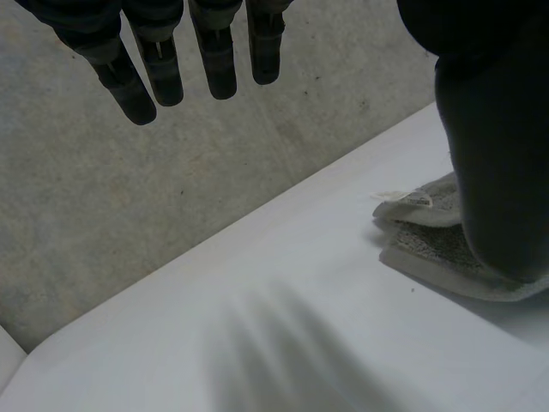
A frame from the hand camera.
Prompt: is point x=128, y=368 further away than 65cm from cam
Options: Yes | No
Response: No

Prompt: Estimate the distance from the camera to point x=28, y=184.
Options: 98.7cm | 53.0cm
Response: 53.0cm

Prompt: How far back from the lens is point x=220, y=236?
Options: 97.9cm | 60.8cm | 157.7cm | 37.8cm
Response: 60.8cm

Prompt: Do you think point x=33, y=234 or point x=221, y=342 is closer to the camera?
Options: point x=33, y=234 | point x=221, y=342
Response: point x=221, y=342

